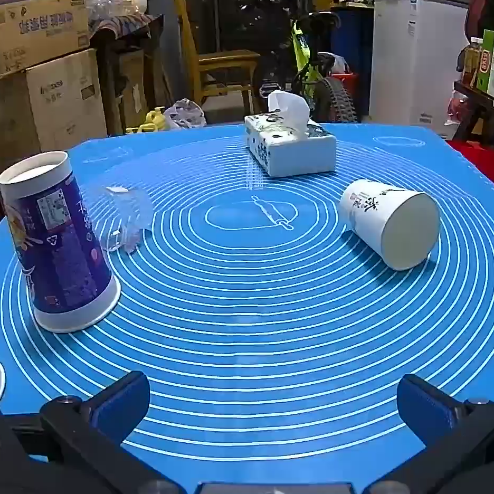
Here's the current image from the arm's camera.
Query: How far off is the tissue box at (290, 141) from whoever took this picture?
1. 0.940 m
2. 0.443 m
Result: 2
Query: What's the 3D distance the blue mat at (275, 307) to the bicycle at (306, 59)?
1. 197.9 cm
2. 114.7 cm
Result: 2
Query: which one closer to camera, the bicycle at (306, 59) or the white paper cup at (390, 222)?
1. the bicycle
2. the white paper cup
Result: 2
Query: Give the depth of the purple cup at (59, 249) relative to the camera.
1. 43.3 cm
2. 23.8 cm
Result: 2
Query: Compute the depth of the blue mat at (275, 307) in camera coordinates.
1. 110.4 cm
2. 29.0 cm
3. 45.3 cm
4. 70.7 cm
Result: 2
